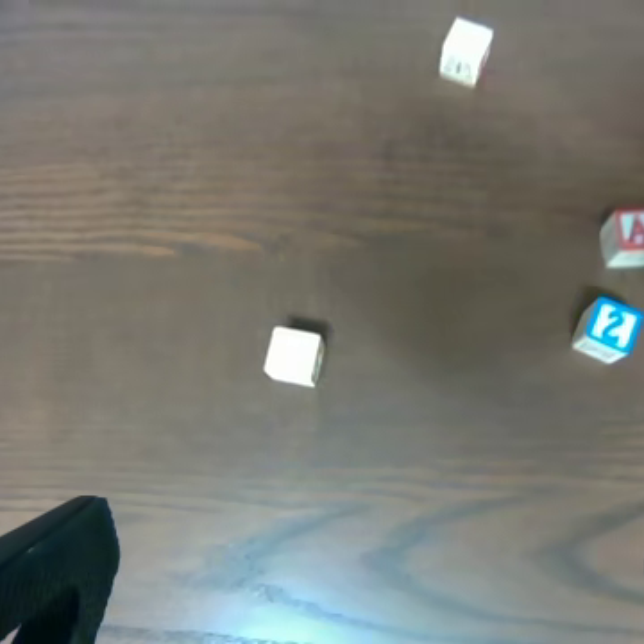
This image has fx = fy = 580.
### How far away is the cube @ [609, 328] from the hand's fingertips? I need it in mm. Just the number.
313

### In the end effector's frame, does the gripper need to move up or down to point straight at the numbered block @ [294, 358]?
down

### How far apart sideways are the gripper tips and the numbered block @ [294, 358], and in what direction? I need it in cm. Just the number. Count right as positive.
-5.2

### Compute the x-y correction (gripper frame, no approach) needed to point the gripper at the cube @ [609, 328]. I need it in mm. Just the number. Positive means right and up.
[148, -93]

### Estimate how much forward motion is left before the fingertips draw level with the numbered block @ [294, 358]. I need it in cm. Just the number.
25.2

